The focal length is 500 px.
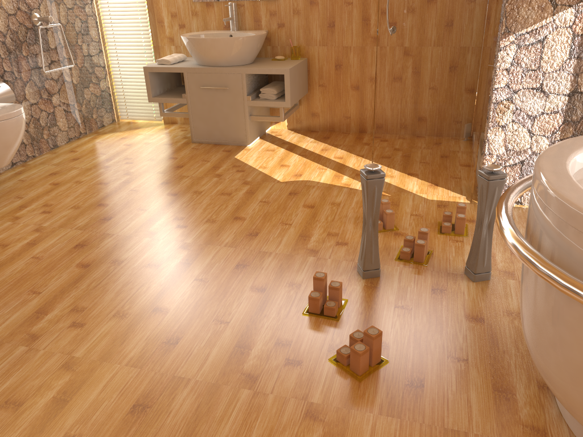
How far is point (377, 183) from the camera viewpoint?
192cm

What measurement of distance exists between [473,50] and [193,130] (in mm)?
2099

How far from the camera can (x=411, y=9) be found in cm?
302

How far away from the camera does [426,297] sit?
1.96 metres

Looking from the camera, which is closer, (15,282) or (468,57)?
(15,282)

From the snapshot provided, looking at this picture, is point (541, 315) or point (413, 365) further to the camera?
point (413, 365)

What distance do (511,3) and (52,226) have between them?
2492 millimetres

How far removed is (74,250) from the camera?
2.40m

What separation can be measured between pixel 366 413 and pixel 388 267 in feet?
2.70

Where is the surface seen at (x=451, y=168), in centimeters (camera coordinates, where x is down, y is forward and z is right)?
(-32, 324, 103)

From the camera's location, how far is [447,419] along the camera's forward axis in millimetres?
1426

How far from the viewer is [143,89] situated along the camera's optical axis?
4.39 meters

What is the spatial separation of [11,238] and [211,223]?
3.28ft

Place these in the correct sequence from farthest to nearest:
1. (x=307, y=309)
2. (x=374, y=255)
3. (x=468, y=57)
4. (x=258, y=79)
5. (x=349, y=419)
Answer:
1. (x=258, y=79)
2. (x=468, y=57)
3. (x=374, y=255)
4. (x=307, y=309)
5. (x=349, y=419)

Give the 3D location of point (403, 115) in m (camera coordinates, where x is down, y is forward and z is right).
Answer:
(-0.67, 3.29, 0.73)

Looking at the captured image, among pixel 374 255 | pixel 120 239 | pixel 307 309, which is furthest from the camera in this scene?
pixel 120 239

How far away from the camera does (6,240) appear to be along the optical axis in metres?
2.51

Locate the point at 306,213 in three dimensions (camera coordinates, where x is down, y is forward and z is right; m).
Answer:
(-0.03, 2.69, 0.08)

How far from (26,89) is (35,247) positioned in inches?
64.2

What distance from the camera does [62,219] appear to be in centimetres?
272

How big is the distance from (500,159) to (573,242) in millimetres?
1636

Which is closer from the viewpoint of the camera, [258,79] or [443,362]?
[443,362]

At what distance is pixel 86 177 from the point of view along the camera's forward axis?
3.30 m
